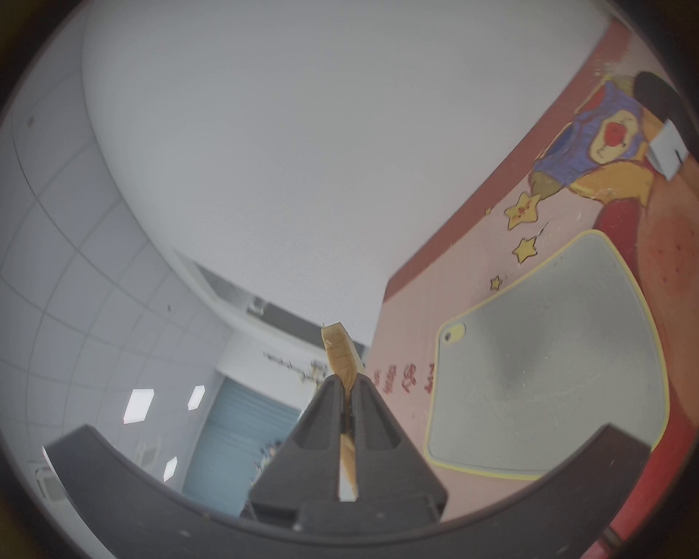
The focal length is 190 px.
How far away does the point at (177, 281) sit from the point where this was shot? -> 2.21m
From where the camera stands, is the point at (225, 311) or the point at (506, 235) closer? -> The point at (506, 235)
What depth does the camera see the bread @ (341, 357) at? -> 0.09m
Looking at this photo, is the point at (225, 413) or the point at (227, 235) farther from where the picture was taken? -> The point at (225, 413)
